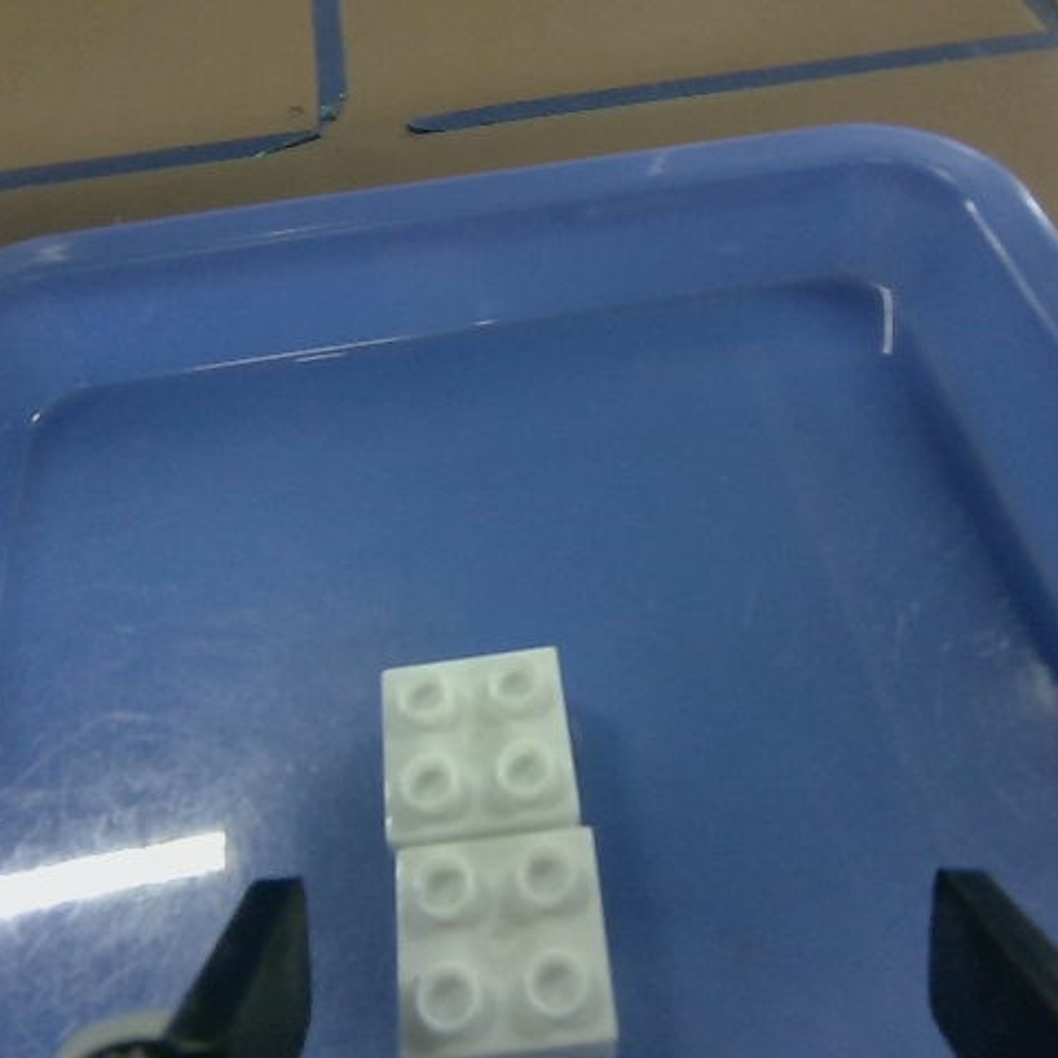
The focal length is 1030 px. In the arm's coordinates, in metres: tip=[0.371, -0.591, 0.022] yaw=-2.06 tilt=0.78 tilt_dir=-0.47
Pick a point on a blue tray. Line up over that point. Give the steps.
Blue tray: pixel (776, 424)
Going straight down, the gripper lands at: (613, 898)
Offset right in the picture ~ 0.044 m
Offset up in the picture ~ 0.113 m
Picture right, in the arm's axes = (cos(yaw), sin(yaw)) = (cos(-2.06), sin(-2.06)) = (-0.470, -0.883)
Picture up, in the arm's axes = (-sin(yaw), cos(yaw)) = (0.883, -0.470)
Move = offset right * picture right + offset up * picture up = 0.044 * (-0.470, -0.883) + 0.113 * (0.883, -0.470) = (0.079, -0.092) m
Target = tip + move = (0.371, -0.591) + (0.079, -0.092) = (0.450, -0.683) m
Length of the move = sqrt(0.079**2 + (-0.092)**2) = 0.121 m
Lined up before moving (within 0.02 m)? 0.121 >= 0.02, so no
